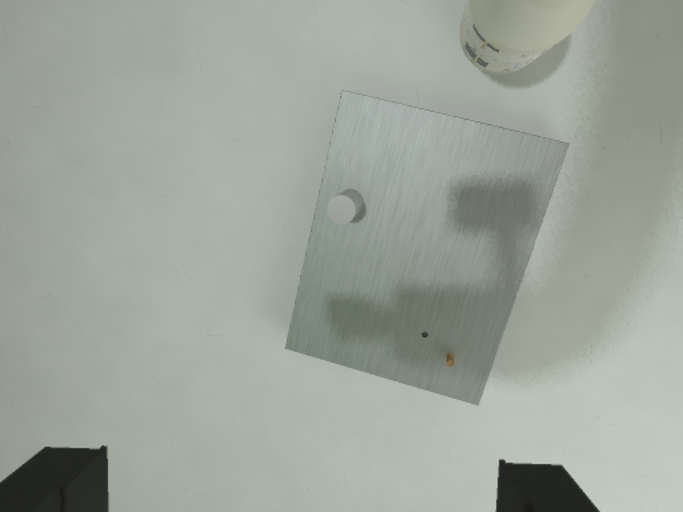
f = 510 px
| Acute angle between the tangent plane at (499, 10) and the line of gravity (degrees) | 28 |
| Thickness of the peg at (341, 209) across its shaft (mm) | 20 |
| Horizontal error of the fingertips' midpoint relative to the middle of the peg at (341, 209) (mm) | 45 |
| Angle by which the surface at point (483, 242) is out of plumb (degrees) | 90 |
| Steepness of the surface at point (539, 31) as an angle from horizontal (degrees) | 62 |
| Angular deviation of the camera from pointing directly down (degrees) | 17 |
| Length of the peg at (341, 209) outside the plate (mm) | 42 |
